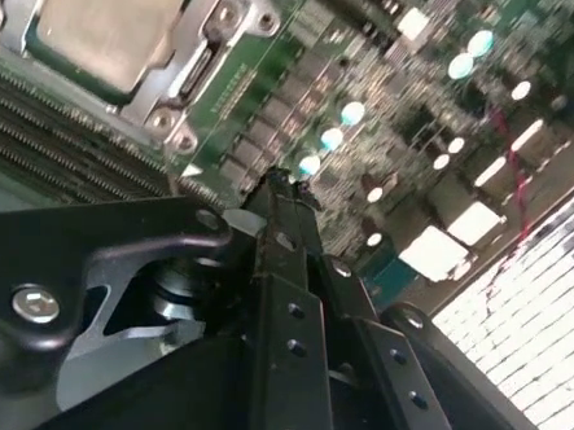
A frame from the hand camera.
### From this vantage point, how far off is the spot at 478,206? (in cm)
19.7 cm

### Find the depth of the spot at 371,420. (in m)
0.082 m

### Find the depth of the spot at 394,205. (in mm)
225 mm

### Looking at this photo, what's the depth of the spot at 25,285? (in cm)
6.9 cm

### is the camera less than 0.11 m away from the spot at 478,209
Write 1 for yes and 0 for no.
0

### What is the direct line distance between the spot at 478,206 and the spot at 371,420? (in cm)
13.4 cm

